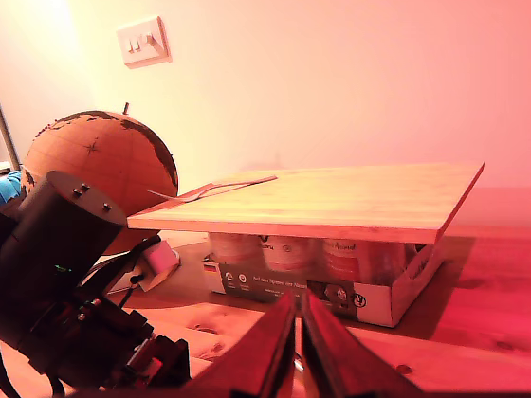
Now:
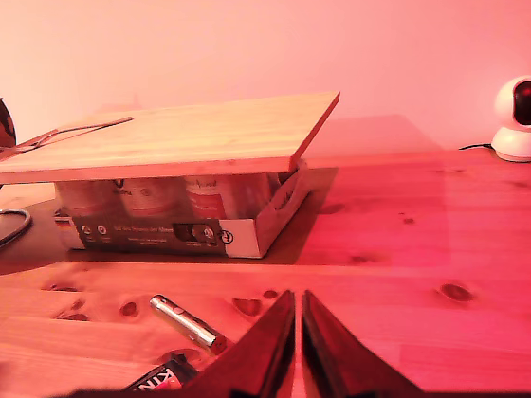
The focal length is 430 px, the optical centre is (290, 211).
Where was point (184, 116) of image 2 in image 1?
[323, 178]
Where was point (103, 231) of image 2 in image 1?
[244, 280]
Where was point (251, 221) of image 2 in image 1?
[387, 288]
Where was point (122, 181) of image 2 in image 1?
[268, 236]
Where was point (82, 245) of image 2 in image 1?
[222, 290]
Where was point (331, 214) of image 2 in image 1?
[469, 289]
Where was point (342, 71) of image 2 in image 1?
[486, 140]
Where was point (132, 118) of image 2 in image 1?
[276, 178]
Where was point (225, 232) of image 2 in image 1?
[358, 296]
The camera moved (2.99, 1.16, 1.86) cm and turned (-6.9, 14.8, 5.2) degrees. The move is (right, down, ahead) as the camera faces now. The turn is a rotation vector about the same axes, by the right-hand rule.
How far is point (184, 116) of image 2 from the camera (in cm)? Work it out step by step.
Match in image 1: (323, 178)
Lens distortion: small
Without the rotation = (323, 178) rotated by (6.9, -14.8, -5.2) degrees = (205, 126)
Disparity in x = 205 - 184 = 21 px
Pixels from centre = 205 - 290 = -85 px
Depth = (focal length * move right - pixels from centre * move ahead) / disparity = (430 * 2.99 - (-85) * 1.86) / 21 = (1285.7 - (-158.1)) / 21 = 1443.8 / 21 = 68.8 cm
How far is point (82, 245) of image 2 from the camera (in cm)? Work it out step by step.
Match in image 1: (222, 290)
Lens distortion: small
Without the rotation = (222, 290) rotated by (6.9, -14.8, -5.2) degrees = (108, 253)
Disparity in x = 108 - 82 = 26 px
Pixels from centre = 108 - 290 = -182 px
Depth = (focal length * move right - pixels from centre * move ahead) / disparity = (430 * 2.99 - (-182) * 1.86) / 26 = (1285.7 - (-338.52)) / 26 = 1624.22 / 26 = 62.5 cm
